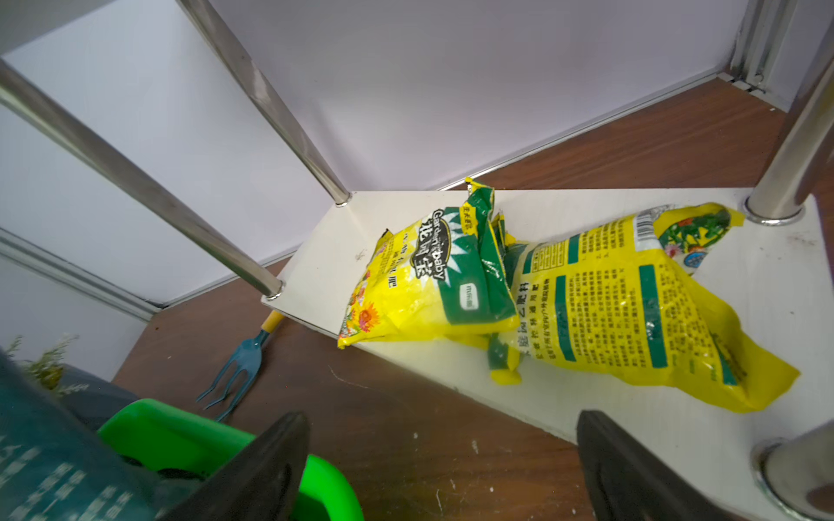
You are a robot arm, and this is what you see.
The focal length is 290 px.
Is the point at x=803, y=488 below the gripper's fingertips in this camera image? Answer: Yes.
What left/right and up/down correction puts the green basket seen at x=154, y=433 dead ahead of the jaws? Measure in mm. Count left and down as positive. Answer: (266, 175)
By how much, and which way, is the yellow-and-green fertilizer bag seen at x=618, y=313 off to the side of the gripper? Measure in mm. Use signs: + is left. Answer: -87
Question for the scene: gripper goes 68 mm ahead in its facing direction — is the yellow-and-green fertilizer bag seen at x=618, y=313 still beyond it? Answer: No.
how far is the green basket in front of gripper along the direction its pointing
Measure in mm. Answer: 118
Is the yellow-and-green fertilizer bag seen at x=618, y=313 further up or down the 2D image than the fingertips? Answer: Up.
